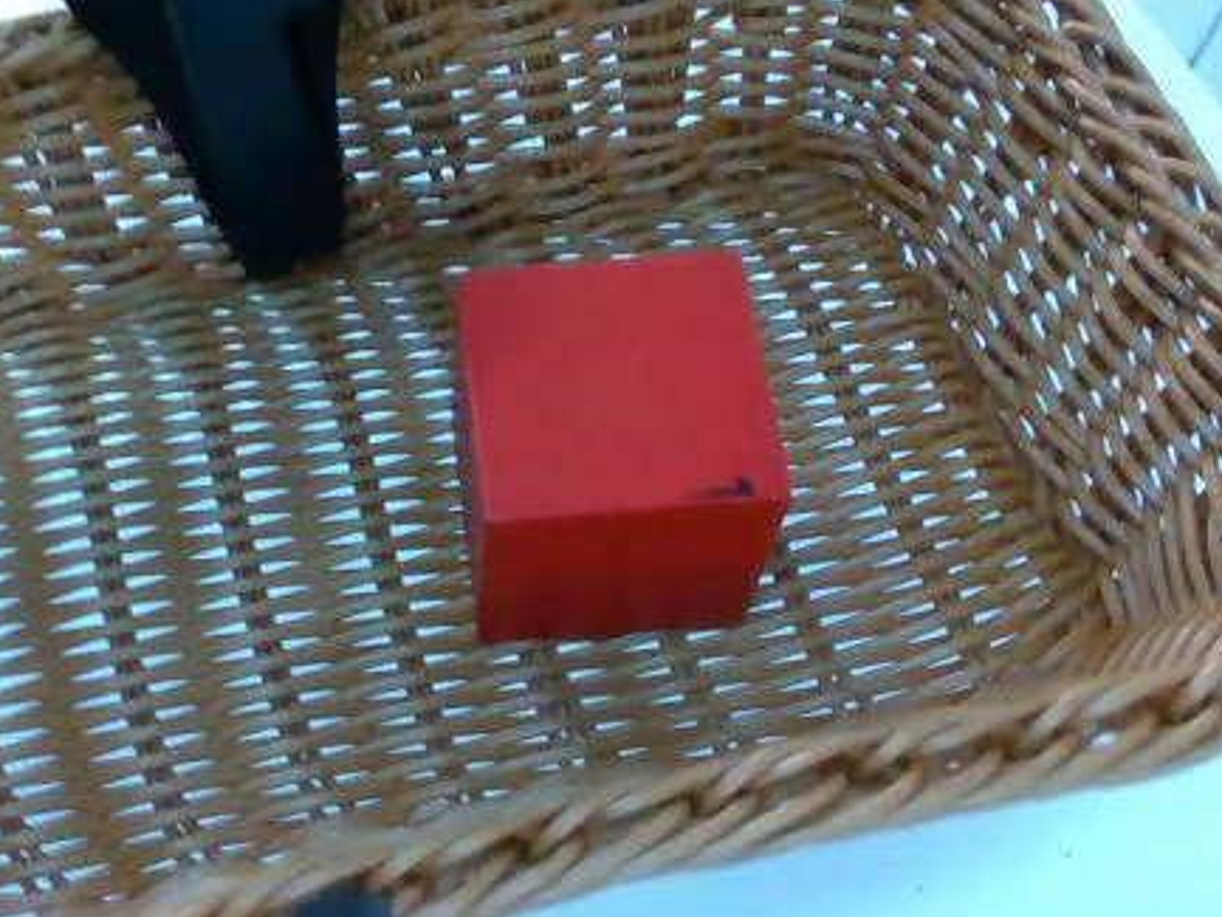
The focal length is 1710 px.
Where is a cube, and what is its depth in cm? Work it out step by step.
Pixel: (619, 433)
Opposite edges: (467, 459), (779, 433)
Apparent size = √((779 - 467)² + (459 - 433)²) = 313 px
True size ≈ 5.5 cm
Distance = focal length · true size / apparent size = 1710 · 5.5 / 313 = 30.0 cm
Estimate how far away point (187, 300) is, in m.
0.38
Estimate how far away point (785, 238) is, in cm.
39.2
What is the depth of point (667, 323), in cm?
31.1
